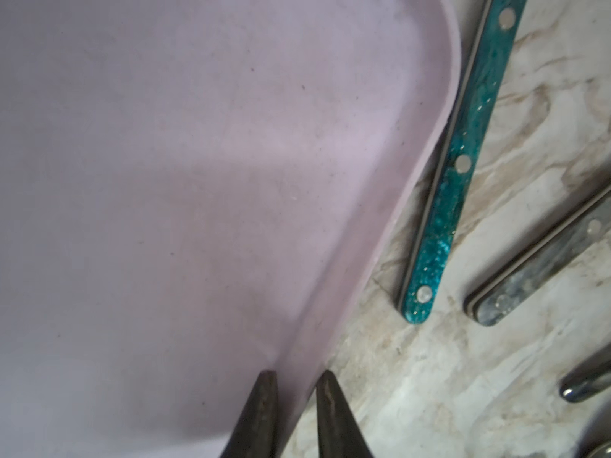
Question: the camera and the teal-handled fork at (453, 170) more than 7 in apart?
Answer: no

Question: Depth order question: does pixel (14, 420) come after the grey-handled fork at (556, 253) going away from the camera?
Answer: no

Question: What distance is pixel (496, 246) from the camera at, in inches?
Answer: It's about 3.9 in away.

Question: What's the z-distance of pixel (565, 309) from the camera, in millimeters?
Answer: Somewhere near 108 mm.

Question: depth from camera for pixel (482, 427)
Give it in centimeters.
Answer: It's about 10.9 cm away.

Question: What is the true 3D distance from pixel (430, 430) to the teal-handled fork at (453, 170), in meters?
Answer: Around 0.098 m, point to point.

